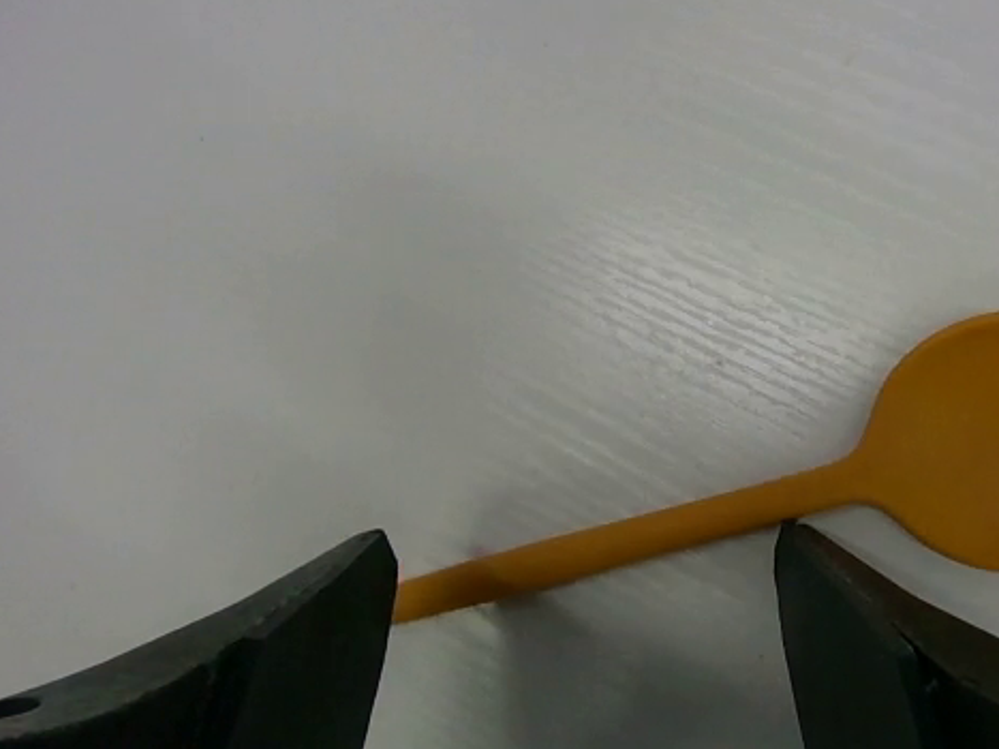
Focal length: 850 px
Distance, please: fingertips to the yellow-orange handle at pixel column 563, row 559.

1.1 cm

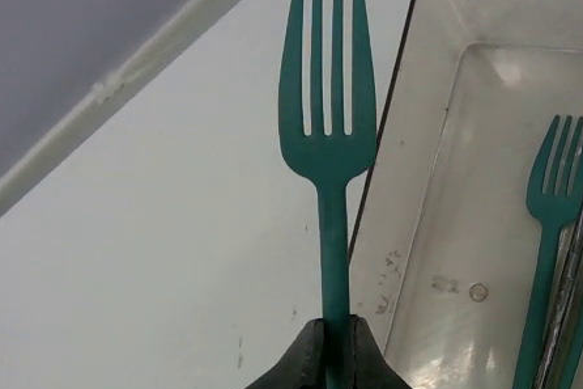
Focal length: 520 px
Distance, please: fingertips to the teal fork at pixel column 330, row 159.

4.9 cm

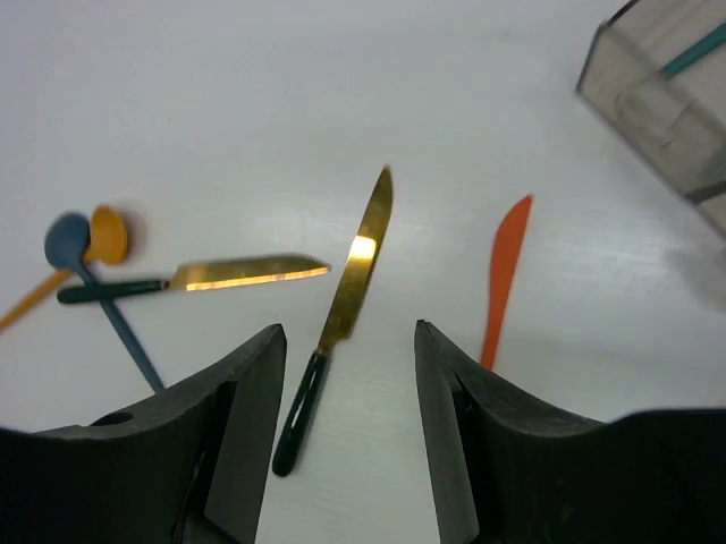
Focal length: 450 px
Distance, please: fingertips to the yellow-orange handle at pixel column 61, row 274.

27.6 cm

